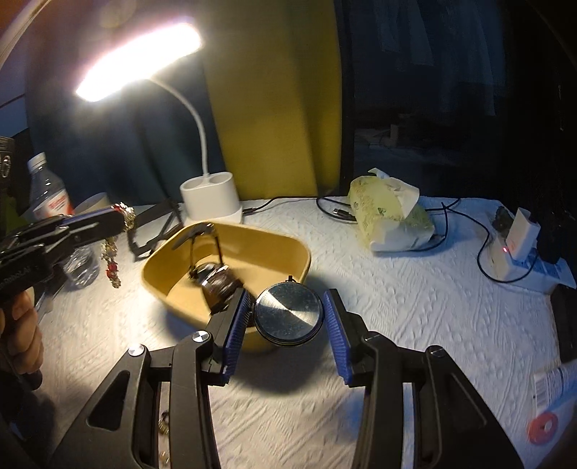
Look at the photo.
The actual distance between the yellow tub seen at <289, 245> and the tabletop seen at <415, 307> is close to 15 centimeters.
The actual distance between the round pocket watch seen at <289, 315> and the surface at <391, 343> is close to 6 centimeters.
The actual distance between the surface at <211, 382> and the surface at <353, 235> is close to 27 centimeters.
The actual distance between the surface at <261, 358> and the surface at <350, 372> is close to 13 centimeters.
The actual distance between the surface at <137, 109> and the surface at <211, 202> is close to 27 centimeters.
The tabletop seen at <415, 307> has a depth from the camera of 19 centimeters.
